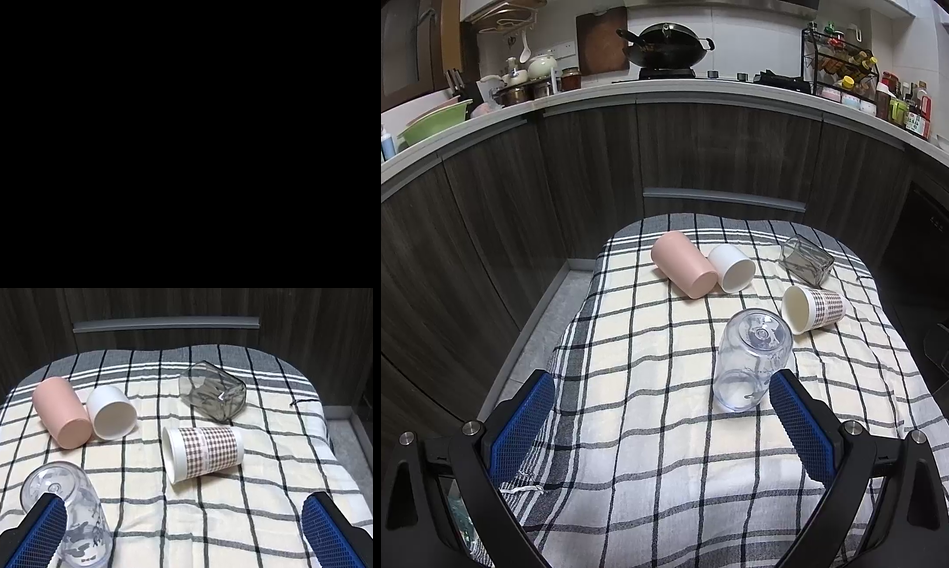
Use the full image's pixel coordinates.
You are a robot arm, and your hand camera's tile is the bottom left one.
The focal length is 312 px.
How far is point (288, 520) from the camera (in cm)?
34.1
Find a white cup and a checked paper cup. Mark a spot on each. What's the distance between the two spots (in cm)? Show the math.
White cup: at (111, 412), depth ≈ 43.8 cm
Checked paper cup: at (204, 453), depth ≈ 36.9 cm
Gap across the image ≈ 13.6 cm
Depth gap = 43.8 − 36.9 = 6.9 cm
Total distance = √(gap across the image² + depth gap²) = √(13.6² + 6.9²) = 15.3 cm
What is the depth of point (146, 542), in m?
0.331
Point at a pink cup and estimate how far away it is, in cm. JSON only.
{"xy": [61, 411], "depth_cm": 42.9}
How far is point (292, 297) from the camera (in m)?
0.836
